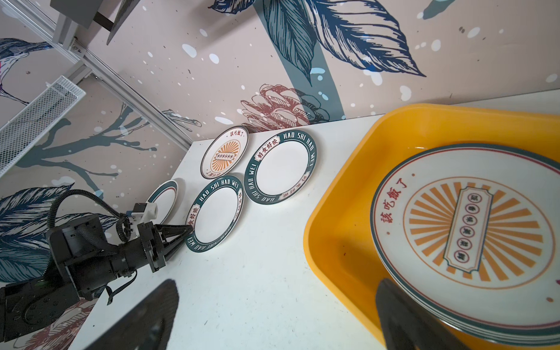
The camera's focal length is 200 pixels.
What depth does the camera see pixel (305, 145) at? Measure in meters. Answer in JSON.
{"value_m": 0.429}
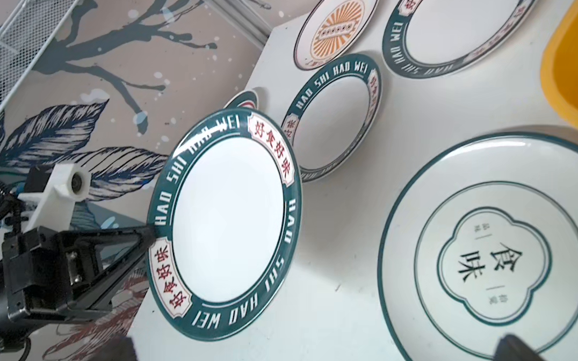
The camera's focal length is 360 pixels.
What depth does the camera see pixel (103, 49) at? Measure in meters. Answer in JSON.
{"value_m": 0.673}
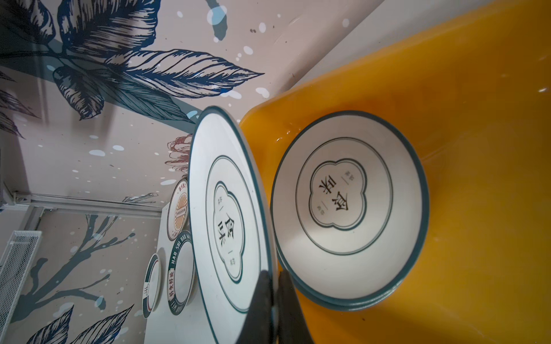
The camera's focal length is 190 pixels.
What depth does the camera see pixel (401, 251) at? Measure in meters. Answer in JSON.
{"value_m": 0.148}
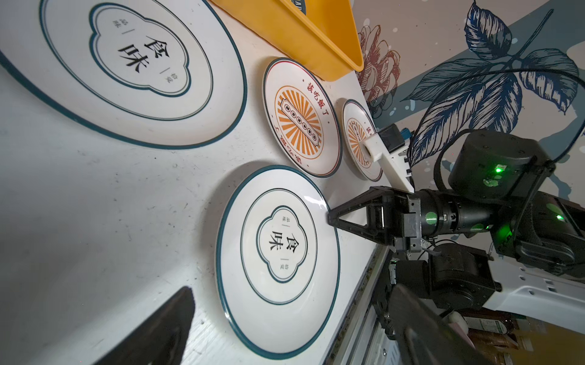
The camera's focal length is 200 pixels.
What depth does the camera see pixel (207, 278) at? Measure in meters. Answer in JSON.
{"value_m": 0.173}
